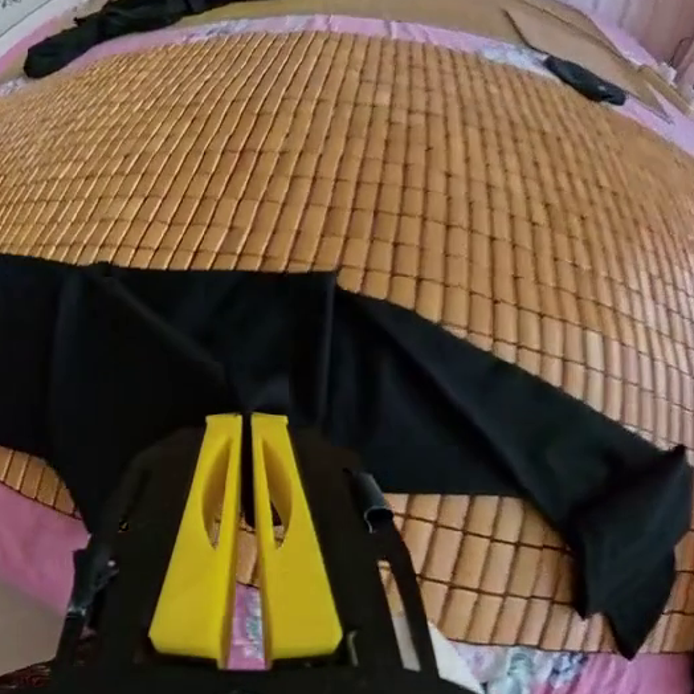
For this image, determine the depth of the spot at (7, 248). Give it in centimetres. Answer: about 36.1 cm
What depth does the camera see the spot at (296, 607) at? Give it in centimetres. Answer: about 5.6 cm
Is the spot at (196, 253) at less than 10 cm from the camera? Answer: no
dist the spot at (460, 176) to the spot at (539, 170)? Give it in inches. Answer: about 4.8 in
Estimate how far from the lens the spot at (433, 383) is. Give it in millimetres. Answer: about 293 mm
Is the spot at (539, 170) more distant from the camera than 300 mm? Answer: yes
